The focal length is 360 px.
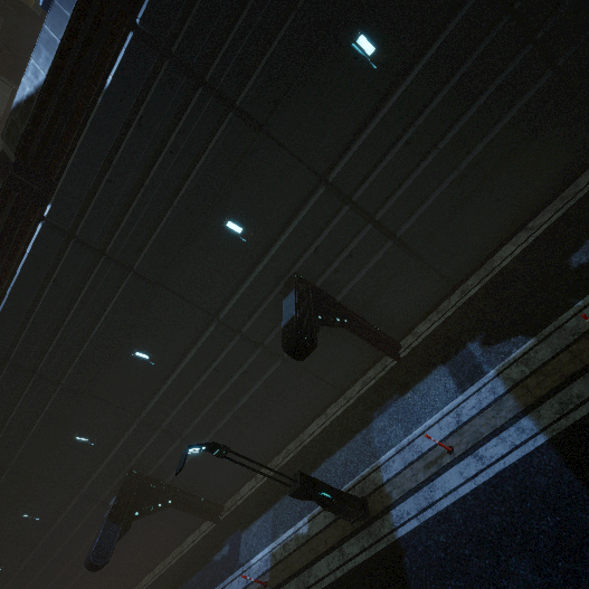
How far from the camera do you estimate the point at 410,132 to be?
9.71 metres

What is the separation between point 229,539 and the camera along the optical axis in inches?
619

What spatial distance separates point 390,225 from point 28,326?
41.5 ft

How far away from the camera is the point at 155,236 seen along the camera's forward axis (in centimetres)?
1111

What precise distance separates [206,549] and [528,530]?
15094 mm

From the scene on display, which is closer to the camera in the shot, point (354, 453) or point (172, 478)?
point (354, 453)

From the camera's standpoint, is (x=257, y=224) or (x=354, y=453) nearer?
(x=257, y=224)

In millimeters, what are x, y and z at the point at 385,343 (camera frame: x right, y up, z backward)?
(3264, -1755, -12746)

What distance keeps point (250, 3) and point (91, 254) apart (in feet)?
27.2

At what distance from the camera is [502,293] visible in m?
10.4

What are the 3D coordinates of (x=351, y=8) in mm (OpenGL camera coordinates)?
(1400, 6986, -8531)

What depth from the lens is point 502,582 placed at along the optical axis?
676 centimetres

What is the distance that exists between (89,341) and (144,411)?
3758 mm

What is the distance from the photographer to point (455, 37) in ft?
28.3

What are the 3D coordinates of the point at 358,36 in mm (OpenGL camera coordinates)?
(1580, 6372, -8631)

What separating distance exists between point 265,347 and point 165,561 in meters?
15.3

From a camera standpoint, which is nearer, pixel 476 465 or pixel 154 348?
pixel 476 465

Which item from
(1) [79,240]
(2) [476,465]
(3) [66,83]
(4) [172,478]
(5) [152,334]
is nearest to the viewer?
(2) [476,465]

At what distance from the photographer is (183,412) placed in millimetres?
14757

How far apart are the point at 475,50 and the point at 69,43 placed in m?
10.3

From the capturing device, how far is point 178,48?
877 cm

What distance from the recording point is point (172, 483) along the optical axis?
16.9 metres

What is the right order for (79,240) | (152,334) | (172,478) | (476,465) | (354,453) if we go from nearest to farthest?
(476,465)
(79,240)
(354,453)
(152,334)
(172,478)
